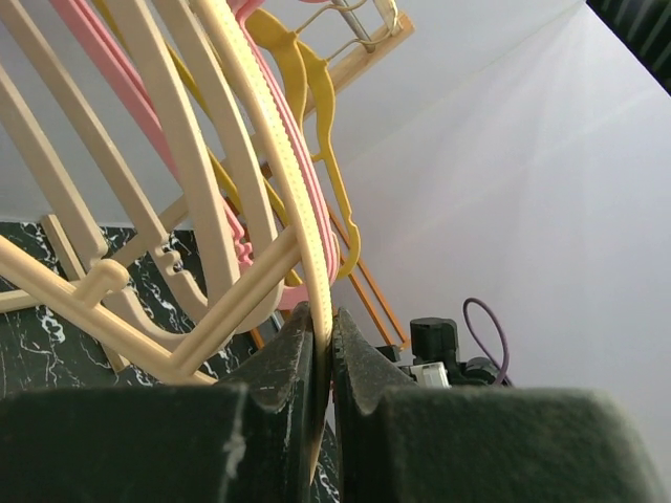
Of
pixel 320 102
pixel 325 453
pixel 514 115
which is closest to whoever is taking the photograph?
pixel 325 453

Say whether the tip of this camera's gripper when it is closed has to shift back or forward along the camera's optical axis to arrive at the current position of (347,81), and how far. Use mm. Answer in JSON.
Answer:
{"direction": "forward", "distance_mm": 311}

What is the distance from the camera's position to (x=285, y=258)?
110 mm

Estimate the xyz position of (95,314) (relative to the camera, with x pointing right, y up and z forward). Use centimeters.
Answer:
(-7.3, -1.9, 12.8)

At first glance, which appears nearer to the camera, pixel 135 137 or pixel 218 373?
pixel 135 137

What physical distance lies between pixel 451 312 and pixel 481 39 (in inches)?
22.80

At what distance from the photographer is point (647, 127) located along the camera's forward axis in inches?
30.35

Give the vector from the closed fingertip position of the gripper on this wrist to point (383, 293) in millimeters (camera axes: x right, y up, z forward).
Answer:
(136, -77, 852)

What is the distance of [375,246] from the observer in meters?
1.018

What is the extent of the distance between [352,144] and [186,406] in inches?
39.92

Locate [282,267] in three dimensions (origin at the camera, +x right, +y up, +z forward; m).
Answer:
(-0.012, -0.004, 0.111)

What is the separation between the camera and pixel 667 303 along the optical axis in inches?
29.57

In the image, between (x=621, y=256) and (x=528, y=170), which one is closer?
(x=621, y=256)

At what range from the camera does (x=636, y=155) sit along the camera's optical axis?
2.541ft

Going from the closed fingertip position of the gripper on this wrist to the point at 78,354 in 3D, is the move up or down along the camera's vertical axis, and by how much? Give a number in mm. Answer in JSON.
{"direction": "down", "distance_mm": 126}

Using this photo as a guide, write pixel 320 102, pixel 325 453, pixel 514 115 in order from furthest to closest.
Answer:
pixel 514 115, pixel 320 102, pixel 325 453

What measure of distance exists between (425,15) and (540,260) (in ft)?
1.727

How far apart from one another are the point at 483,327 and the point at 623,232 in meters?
0.325

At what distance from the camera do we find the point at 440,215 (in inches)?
37.23

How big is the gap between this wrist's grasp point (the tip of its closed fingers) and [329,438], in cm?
9.9

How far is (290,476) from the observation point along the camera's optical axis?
0.200ft

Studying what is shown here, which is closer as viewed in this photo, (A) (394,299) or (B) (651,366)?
(B) (651,366)

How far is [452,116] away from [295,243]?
930 mm

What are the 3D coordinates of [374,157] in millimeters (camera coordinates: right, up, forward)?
(116, 240, 1023)

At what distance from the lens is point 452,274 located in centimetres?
92.9

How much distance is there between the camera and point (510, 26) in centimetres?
83.1

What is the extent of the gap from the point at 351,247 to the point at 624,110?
0.683 metres
